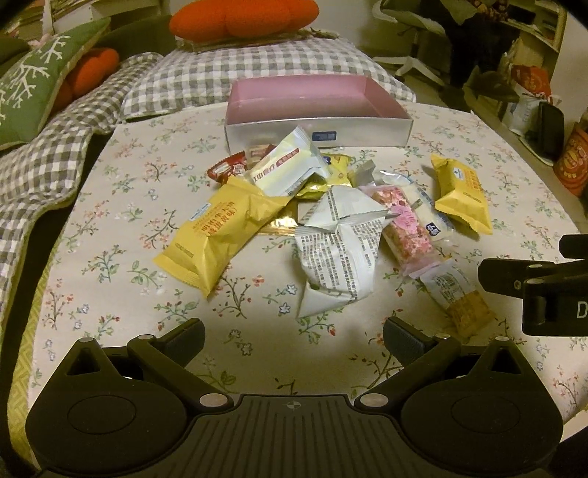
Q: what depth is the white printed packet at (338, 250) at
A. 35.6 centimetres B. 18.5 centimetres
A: B
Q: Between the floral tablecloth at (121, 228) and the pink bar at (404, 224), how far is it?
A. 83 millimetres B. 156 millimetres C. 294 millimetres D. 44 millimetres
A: C
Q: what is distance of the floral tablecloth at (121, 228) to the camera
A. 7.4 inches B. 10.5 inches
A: B
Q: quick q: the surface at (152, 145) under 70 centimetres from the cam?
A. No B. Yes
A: B
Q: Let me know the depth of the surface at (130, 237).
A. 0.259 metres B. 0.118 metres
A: A
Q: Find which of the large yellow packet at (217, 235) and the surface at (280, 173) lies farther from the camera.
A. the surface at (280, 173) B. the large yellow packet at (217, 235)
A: A
